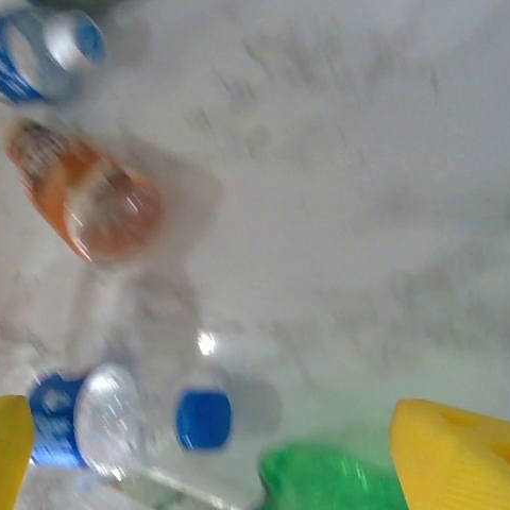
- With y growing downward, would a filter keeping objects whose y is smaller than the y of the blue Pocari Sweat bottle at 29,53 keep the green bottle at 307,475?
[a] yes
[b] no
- [b] no
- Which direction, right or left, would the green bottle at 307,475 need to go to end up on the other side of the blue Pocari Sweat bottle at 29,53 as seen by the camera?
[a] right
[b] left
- [b] left
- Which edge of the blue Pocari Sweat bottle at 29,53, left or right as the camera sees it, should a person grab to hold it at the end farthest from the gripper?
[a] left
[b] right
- [a] left
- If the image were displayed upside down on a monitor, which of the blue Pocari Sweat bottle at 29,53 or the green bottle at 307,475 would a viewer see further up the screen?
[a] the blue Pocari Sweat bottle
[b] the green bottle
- [b] the green bottle
